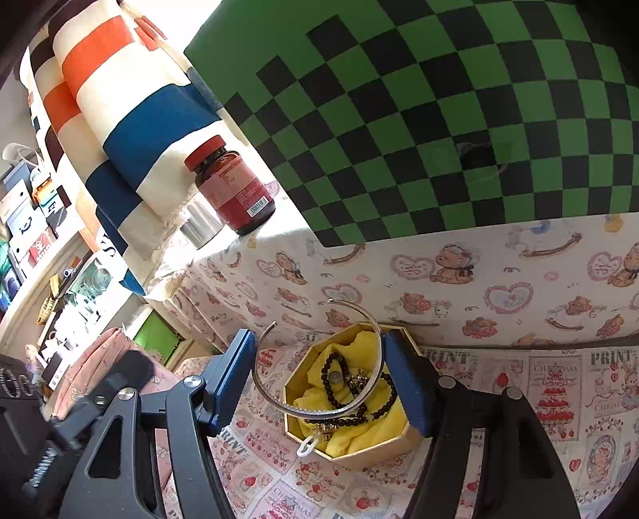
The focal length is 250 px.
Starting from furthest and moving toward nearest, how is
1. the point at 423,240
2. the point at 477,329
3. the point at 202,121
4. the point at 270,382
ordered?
the point at 270,382 > the point at 202,121 > the point at 477,329 > the point at 423,240

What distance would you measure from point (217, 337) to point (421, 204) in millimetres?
534

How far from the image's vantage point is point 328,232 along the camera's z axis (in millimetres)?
125

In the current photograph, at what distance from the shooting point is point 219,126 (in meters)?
0.203

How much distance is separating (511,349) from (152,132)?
37.5 centimetres

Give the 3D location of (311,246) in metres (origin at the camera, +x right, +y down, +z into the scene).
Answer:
(-0.006, -0.016, 0.175)

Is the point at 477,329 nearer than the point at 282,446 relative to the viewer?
Yes

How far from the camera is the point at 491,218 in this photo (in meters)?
0.077

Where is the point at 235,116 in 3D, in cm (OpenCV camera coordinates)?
(-3.7, -6.8, 8.9)

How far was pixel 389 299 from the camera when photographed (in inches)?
7.17

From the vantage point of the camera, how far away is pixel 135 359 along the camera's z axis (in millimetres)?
229

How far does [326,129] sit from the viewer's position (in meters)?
0.080

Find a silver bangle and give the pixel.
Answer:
(320, 402)

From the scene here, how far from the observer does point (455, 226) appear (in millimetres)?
88

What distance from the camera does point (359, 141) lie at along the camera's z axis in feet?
0.260

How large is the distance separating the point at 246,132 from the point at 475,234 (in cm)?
12.2

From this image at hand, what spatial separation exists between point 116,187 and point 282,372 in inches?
10.90
